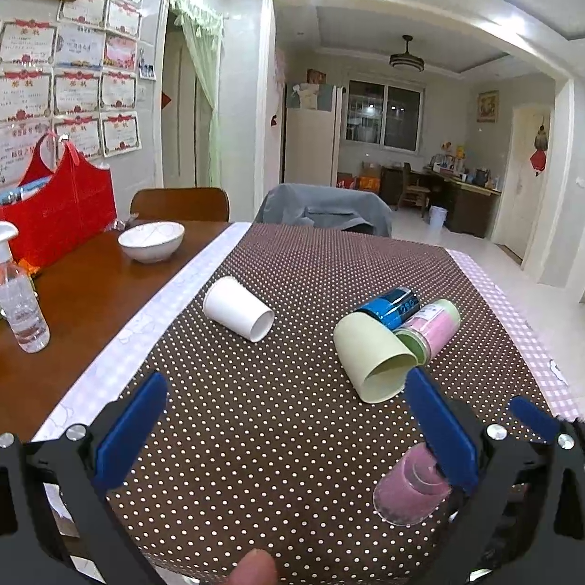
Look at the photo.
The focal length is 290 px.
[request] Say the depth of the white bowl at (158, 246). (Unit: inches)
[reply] 23.5 inches
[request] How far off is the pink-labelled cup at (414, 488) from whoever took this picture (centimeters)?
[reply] 16.5 centimeters
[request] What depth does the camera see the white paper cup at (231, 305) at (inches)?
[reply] 15.7 inches
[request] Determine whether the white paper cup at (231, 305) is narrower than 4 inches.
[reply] Yep
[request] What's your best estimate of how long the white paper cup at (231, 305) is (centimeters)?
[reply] 10.6 centimeters
